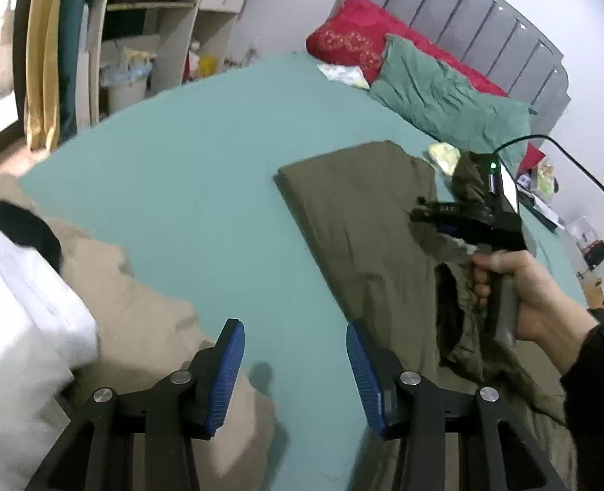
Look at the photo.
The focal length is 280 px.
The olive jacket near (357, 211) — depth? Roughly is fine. 288 millimetres
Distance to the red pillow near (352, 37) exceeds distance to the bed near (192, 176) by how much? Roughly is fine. 553 millimetres
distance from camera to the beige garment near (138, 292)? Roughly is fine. 117 millimetres
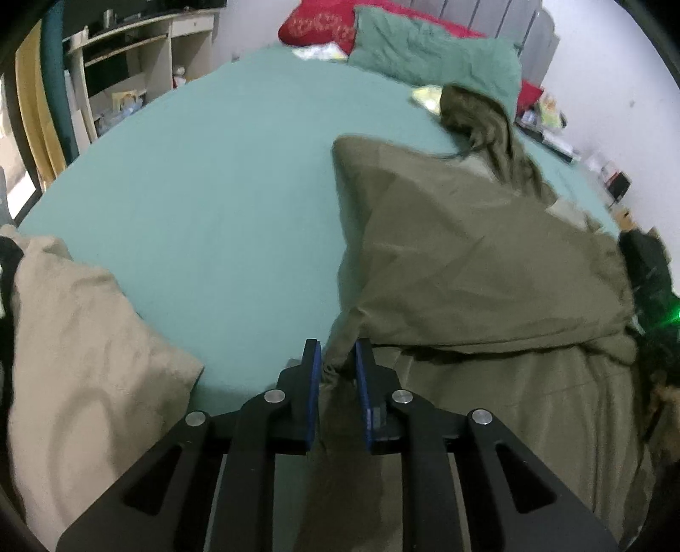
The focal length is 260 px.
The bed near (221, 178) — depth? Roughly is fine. 217 millimetres
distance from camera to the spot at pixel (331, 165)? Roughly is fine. 257 millimetres
